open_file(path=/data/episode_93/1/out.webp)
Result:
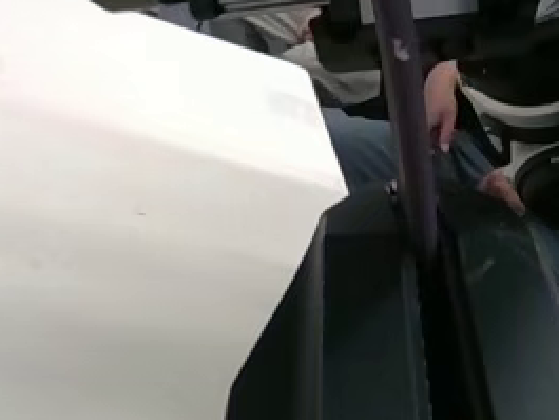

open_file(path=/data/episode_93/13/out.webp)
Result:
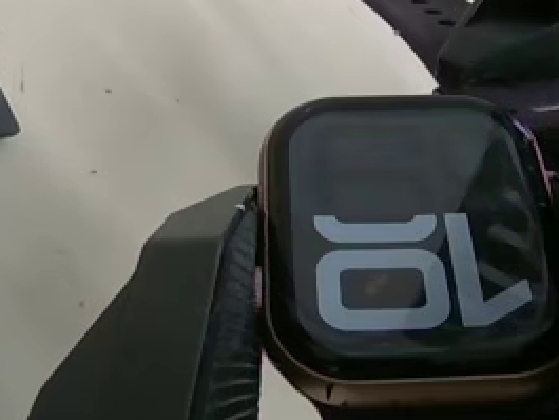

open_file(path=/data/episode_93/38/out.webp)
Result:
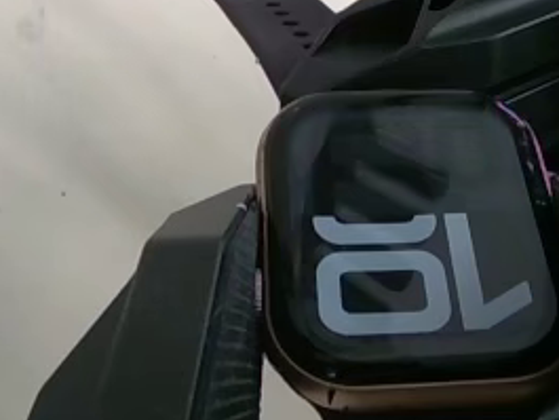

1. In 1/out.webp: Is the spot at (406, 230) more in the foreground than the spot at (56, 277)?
Yes
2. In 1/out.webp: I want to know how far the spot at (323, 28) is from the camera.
Roughly 14.2 cm
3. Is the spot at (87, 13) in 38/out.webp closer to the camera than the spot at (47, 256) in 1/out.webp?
Yes
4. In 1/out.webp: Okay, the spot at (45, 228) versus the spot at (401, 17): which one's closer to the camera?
The spot at (401, 17)
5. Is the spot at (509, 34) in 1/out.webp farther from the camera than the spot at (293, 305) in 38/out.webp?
Yes
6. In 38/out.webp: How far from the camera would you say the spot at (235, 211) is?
Roughly 9.3 cm
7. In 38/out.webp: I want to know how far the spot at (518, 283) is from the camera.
Roughly 8.7 cm
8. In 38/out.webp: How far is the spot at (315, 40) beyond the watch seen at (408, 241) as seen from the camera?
Roughly 3.5 cm
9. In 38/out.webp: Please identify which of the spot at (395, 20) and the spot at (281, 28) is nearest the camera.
The spot at (395, 20)
